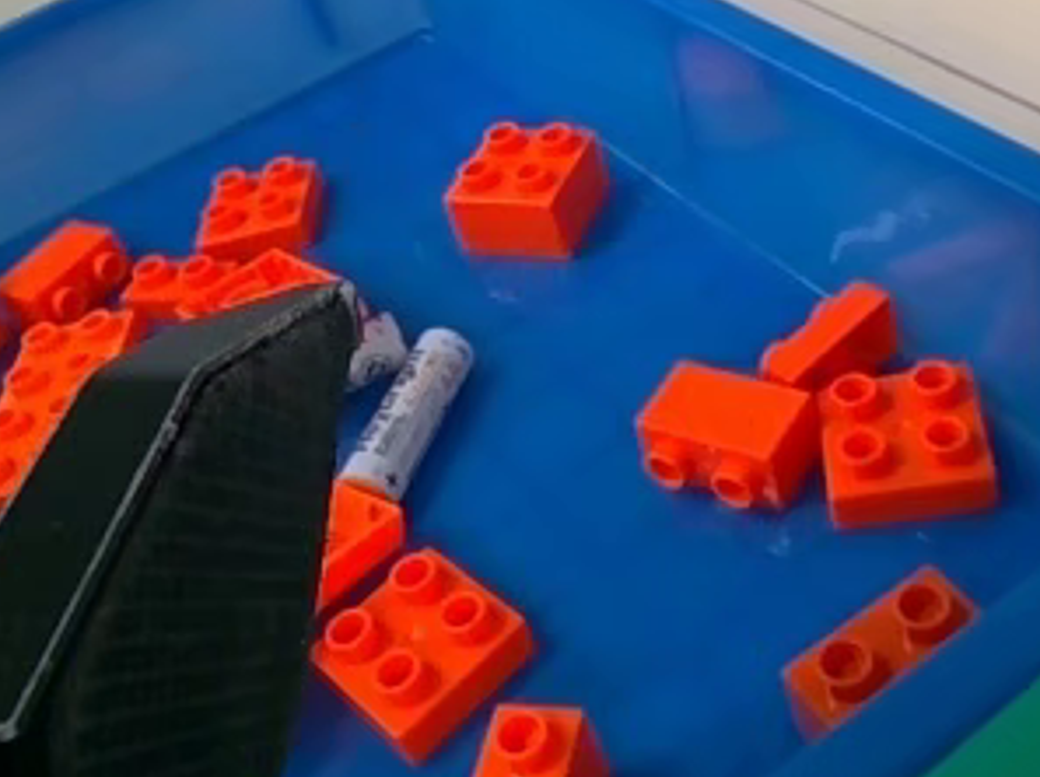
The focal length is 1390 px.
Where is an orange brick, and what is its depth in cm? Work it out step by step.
Pixel: (835, 677)
Edge pixels: (794, 708), (953, 589)
Size in pixels = √((953 - 794)² + (708 - 589)²) = 199 px
Actual size ≈ 3.2 cm
Distance from the camera = focal length · actual size / size in pixels = 1390 · 3.2 / 199 = 22.4 cm
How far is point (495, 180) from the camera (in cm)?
35.2
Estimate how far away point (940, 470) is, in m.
0.250
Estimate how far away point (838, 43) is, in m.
0.404
